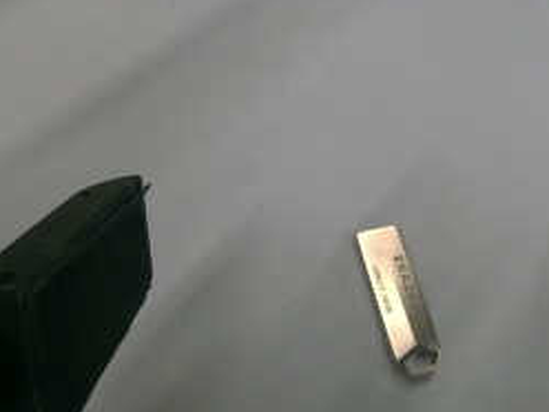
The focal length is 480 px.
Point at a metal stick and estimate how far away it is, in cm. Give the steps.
Position in the image: (401, 300)
Opposite edges: (377, 228), (423, 374)
Span in the image = √((423 − 377)² + (374 − 228)²) = 153 px
Actual span ≈ 3.8 cm
Distance = focal length × actual span ÷ span in the image = 480 × 3.8 ÷ 153 = 11.9 cm
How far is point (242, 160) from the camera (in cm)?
14.3
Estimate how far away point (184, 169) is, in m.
0.140
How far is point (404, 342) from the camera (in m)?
0.119
